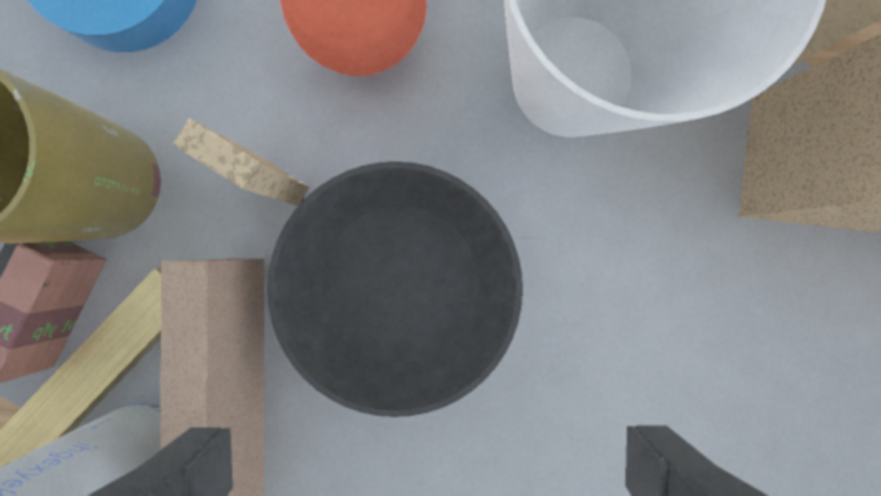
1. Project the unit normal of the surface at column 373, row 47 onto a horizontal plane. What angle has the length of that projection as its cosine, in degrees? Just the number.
26
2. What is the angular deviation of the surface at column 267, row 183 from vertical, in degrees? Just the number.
0
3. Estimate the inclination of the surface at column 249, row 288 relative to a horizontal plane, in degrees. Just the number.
90
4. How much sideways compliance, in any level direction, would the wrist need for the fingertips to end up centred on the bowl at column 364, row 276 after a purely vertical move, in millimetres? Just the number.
37
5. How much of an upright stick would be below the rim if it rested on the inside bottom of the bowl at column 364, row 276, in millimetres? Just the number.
27
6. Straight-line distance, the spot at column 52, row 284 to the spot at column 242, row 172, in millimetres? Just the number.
105
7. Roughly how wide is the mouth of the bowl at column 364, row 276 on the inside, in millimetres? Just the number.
92
